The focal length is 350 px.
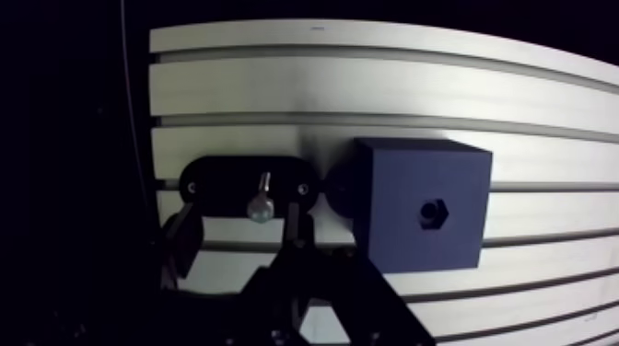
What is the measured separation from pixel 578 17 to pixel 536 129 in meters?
0.123

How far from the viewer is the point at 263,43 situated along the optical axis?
0.240 meters

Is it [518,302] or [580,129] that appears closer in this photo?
[580,129]

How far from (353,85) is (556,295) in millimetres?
300

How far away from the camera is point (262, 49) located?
0.247m

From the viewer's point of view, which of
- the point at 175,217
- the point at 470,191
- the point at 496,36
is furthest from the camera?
the point at 496,36

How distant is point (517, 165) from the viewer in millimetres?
257

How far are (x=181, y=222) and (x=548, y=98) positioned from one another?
0.969ft

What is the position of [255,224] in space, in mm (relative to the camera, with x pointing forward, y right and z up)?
(270, -39, -33)

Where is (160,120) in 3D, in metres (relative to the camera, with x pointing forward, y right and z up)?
(0.261, -0.115, 0.050)

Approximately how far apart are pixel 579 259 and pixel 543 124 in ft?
0.510

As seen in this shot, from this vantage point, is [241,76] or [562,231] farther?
[562,231]

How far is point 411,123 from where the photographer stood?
25.7 cm

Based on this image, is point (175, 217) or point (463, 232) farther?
point (463, 232)

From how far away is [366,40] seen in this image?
23.9 centimetres

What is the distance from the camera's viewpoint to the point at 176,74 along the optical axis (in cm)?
24.5

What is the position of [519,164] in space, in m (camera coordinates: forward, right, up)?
(0.257, 0.180, 0.015)

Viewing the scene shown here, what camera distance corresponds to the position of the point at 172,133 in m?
0.254

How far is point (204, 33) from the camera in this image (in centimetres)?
23.8

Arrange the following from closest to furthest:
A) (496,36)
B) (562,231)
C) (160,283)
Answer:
(160,283) → (496,36) → (562,231)

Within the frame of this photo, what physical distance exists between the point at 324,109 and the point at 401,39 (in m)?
0.079

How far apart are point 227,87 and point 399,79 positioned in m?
0.126

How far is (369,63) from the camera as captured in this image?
243 millimetres
